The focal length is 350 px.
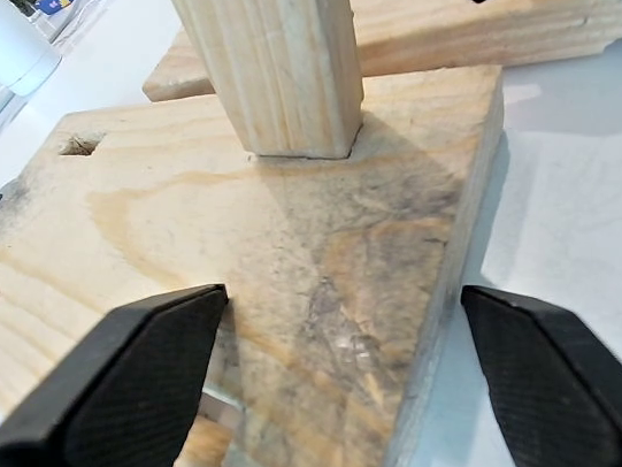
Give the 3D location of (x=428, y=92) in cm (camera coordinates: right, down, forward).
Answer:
(3.7, -4.4, 11.1)

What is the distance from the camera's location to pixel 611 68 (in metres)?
0.123

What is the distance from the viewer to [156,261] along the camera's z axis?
4.89 inches

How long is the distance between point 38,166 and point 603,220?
0.263 metres

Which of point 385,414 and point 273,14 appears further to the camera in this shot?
point 273,14

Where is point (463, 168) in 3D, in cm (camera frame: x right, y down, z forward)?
(4.1, -1.7, 9.2)

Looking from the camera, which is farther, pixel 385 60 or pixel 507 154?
pixel 385 60

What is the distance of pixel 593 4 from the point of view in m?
0.116

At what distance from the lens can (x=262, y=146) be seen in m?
0.121

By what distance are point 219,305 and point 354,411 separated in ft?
0.153

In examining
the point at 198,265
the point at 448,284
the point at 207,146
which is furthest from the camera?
the point at 207,146

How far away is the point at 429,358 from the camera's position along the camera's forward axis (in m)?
0.081

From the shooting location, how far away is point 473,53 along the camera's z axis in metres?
0.141

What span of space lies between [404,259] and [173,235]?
84 mm

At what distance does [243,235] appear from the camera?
0.113 m

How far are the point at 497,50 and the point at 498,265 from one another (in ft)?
0.287

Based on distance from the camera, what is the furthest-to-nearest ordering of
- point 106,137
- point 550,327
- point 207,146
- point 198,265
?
point 106,137 > point 207,146 > point 198,265 > point 550,327

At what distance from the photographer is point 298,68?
0.327 feet

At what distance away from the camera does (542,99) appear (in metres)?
0.129

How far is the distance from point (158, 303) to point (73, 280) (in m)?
0.083

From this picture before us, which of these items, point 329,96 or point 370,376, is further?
point 329,96

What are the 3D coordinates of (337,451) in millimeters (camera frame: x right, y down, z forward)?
(5, 46, 69)

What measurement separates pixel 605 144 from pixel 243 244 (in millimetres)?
122
